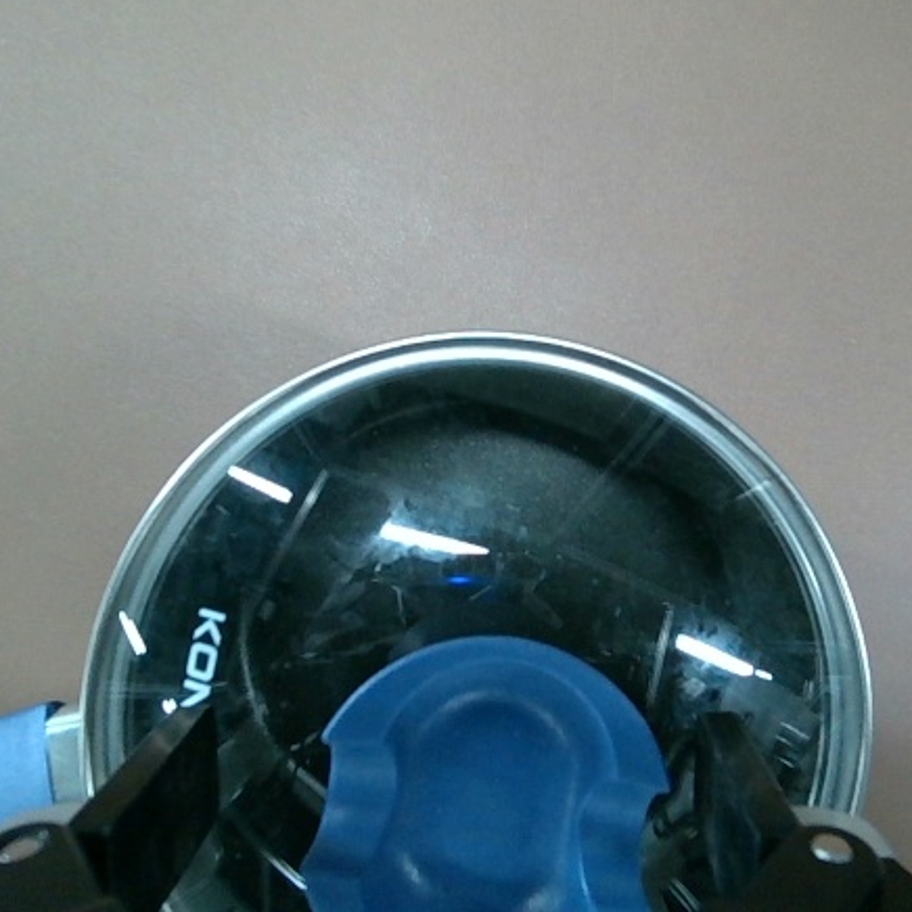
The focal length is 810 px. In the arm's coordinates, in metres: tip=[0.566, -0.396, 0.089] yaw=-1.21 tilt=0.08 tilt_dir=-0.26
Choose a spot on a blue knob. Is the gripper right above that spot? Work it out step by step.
Blue knob: at (484, 766)
Going straight down, the gripper lands at: (459, 725)
Offset right in the picture ~ 0.005 m
Offset up in the picture ~ 0.004 m
Picture right, in the arm's axes = (cos(yaw), sin(yaw)) = (cos(-1.21), sin(-1.21)) = (0.353, -0.936)
Picture up, in the arm's axes = (-sin(yaw), cos(yaw)) = (0.936, 0.353)
Move = offset right * picture right + offset up * picture up = 0.005 * (0.353, -0.936) + 0.004 * (0.936, 0.353) = (0.006, -0.003) m
New position = tip + move = (0.566, -0.396) + (0.006, -0.003) = (0.572, -0.399) m
Distance to move = sqrt(0.006**2 + (-0.003)**2) = 0.007 m
Lined up (within 0.02 m)? 0.007 < 0.02, so yes
